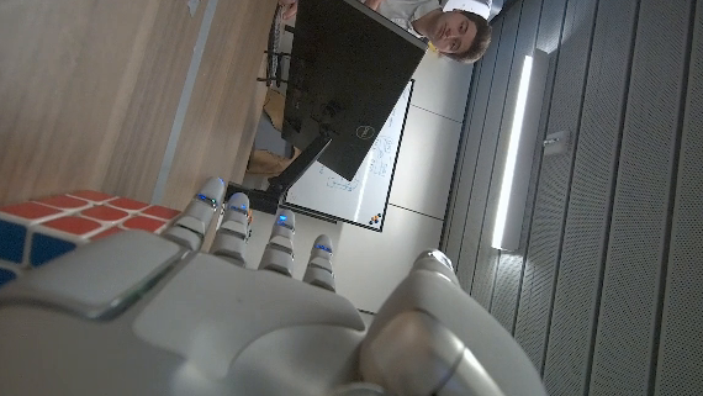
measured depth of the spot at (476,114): 2.41 m
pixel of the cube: (40,231)
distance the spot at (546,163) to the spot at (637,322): 0.85 m
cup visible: no
